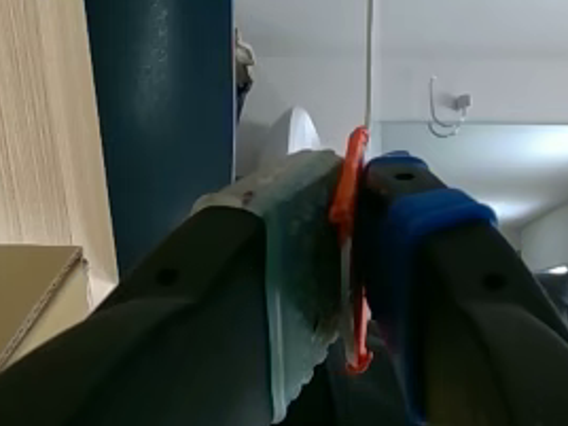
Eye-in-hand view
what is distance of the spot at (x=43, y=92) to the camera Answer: About 47.6 centimetres.
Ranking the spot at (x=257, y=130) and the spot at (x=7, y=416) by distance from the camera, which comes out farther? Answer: The spot at (x=257, y=130).
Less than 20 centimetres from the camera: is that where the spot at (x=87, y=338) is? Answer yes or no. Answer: Yes.
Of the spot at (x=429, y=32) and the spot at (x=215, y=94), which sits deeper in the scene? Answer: The spot at (x=429, y=32).
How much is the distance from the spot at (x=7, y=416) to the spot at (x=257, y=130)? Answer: About 286.1 centimetres.
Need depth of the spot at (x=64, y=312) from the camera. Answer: About 21.6 centimetres.
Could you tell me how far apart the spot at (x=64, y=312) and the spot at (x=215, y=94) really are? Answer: About 44.6 centimetres.
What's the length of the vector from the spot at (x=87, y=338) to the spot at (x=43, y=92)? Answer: About 41.6 centimetres.
